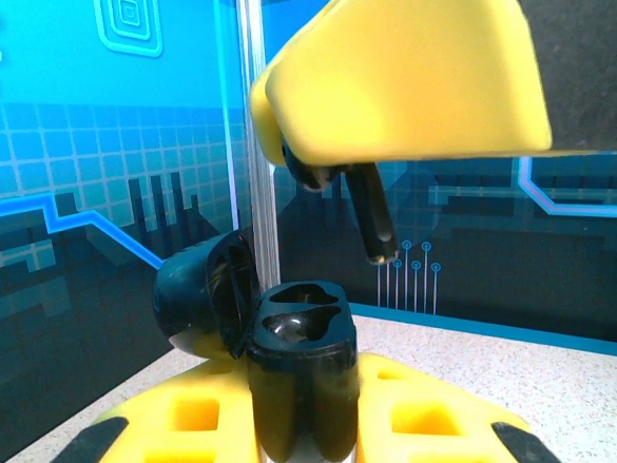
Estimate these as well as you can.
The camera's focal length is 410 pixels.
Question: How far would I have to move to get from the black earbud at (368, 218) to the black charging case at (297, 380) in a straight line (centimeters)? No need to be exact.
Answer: 3 centimeters

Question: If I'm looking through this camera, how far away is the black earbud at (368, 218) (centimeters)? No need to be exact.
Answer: 7 centimeters

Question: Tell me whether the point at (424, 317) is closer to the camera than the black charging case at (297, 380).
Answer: no

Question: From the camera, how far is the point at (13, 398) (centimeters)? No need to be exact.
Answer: 47 centimeters

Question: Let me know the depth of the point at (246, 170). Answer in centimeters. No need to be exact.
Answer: 86 centimeters

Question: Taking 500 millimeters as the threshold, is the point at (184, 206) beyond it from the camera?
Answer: yes

